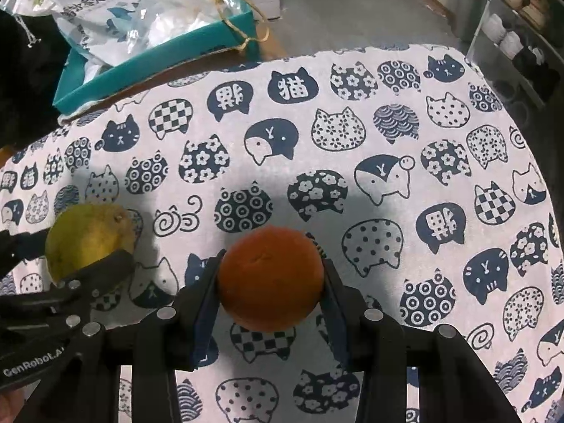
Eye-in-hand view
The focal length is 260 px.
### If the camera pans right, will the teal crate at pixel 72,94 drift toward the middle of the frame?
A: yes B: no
B

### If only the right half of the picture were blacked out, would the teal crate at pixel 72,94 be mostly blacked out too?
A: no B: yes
A

